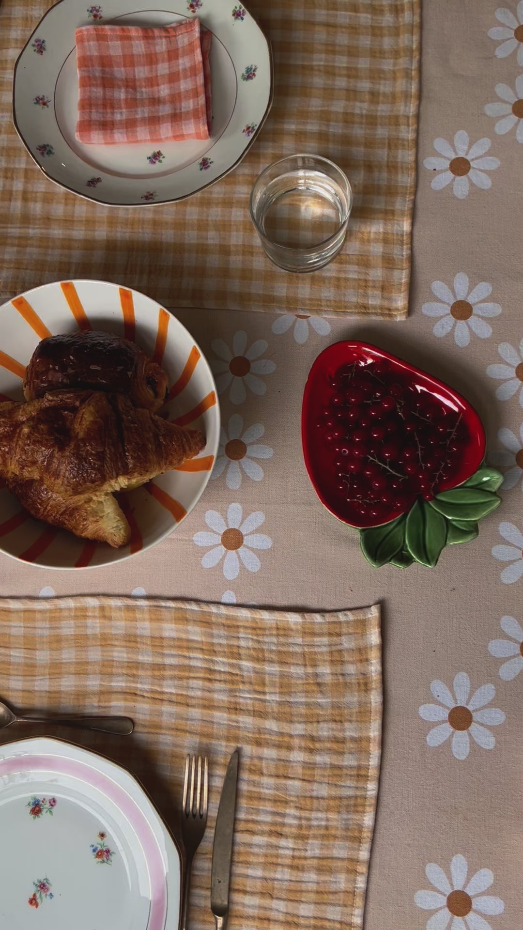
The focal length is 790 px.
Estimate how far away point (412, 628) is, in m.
0.674
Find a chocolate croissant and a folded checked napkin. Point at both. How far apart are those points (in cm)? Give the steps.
Chocolate croissant: pixel (96, 367), depth ~ 60.5 cm
Folded checked napkin: pixel (143, 84), depth ~ 68.9 cm
Gap in the image plane ~ 25.7 cm
Depth gap = 68.9 - 60.5 = 8.4 cm
Straight-line distance = sqrt(gap in the image plane**2 + depth gap**2) = sqrt(25.7**2 + 8.4**2) = 27.0 cm
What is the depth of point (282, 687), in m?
0.681
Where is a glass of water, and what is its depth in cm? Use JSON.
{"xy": [301, 211], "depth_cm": 69.7}
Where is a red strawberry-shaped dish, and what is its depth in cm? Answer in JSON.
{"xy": [394, 454], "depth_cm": 63.8}
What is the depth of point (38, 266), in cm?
71.0
